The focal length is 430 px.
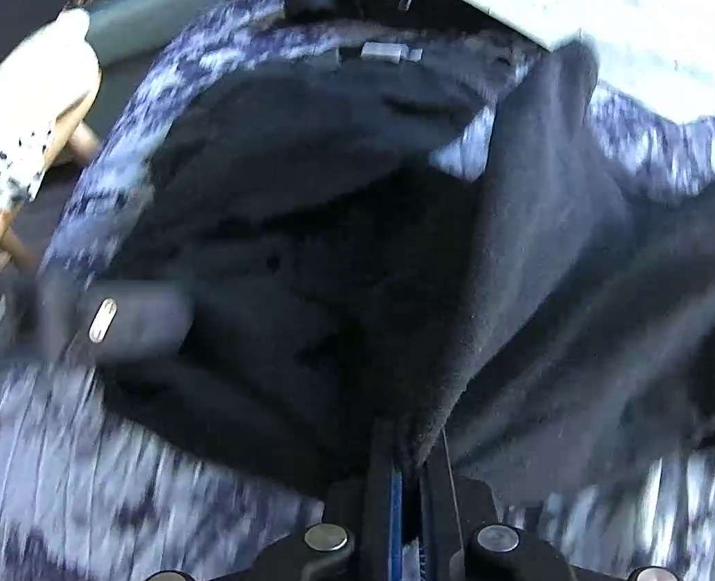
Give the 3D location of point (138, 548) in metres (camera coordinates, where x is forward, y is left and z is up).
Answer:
(0.150, 0.100, -0.114)

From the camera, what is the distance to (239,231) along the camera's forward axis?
0.190 metres

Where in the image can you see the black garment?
(577,270)

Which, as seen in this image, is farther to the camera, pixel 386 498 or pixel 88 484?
pixel 88 484

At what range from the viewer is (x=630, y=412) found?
0.451ft

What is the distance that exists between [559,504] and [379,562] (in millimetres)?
108

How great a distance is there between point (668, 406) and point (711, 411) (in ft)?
0.067

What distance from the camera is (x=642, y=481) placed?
0.135 m

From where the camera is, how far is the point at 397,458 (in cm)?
10.1

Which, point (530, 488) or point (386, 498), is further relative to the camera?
point (530, 488)

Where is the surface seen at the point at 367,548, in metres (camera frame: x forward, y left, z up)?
(0.071, -0.001, -0.048)

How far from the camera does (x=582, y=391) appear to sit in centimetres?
13.3

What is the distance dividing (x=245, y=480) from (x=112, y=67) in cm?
85.8

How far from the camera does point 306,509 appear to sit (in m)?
0.150

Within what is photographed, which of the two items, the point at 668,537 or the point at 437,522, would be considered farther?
the point at 668,537

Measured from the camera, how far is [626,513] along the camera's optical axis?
13.2cm

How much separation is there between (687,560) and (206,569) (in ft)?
0.642

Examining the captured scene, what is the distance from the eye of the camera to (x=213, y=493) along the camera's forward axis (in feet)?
0.521
